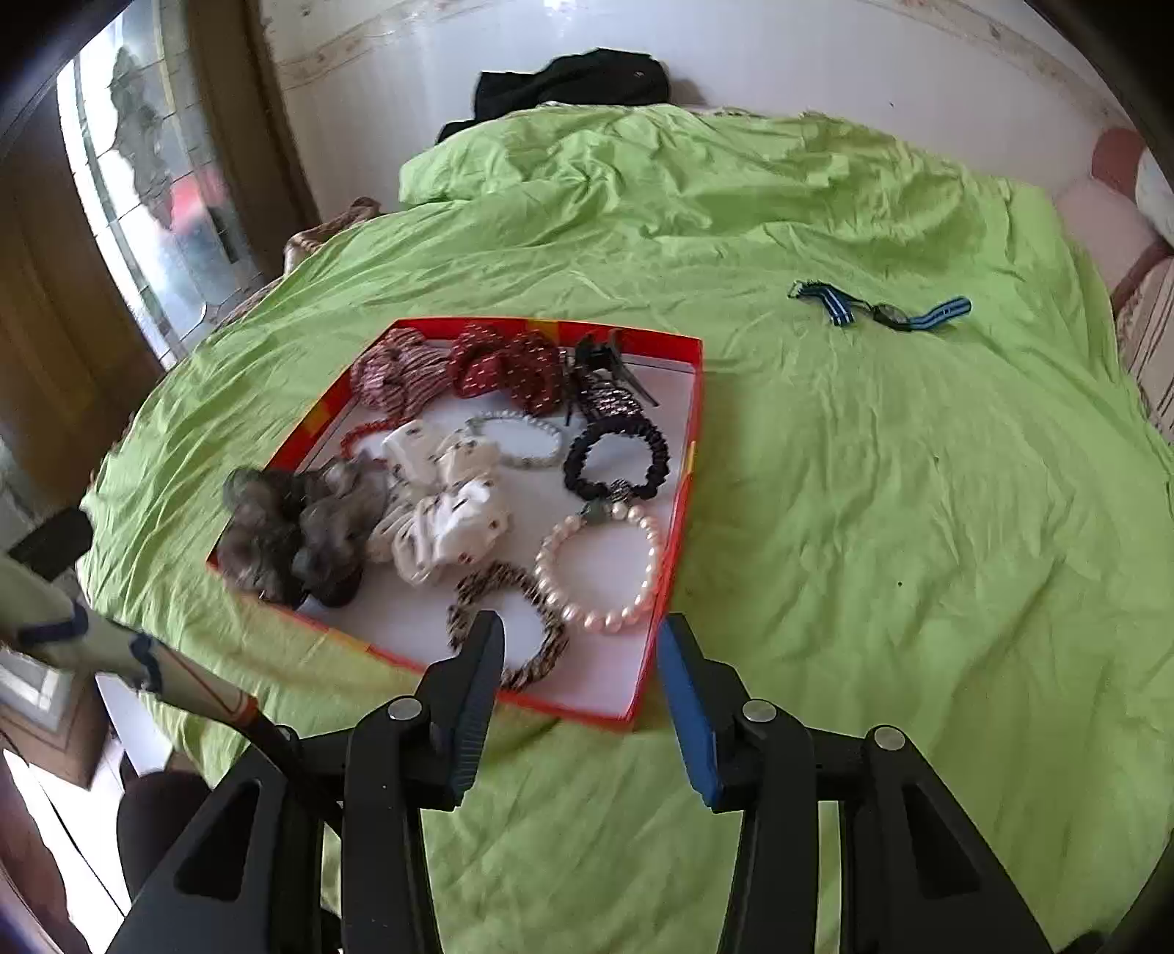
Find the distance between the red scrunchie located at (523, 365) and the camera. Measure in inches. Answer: around 11.1 inches
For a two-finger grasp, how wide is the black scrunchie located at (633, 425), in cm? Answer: around 5.7 centimeters
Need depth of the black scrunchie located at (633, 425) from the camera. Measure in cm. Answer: around 24.8 centimeters
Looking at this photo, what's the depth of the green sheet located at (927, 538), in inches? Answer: around 8.5 inches
